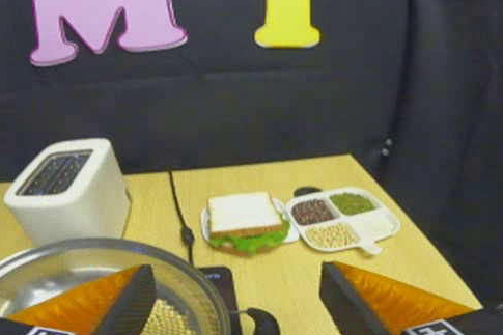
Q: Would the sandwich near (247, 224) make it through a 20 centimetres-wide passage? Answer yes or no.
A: Yes.
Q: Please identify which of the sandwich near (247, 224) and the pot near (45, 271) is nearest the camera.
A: The pot.
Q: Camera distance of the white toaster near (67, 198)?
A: About 32.8 centimetres.
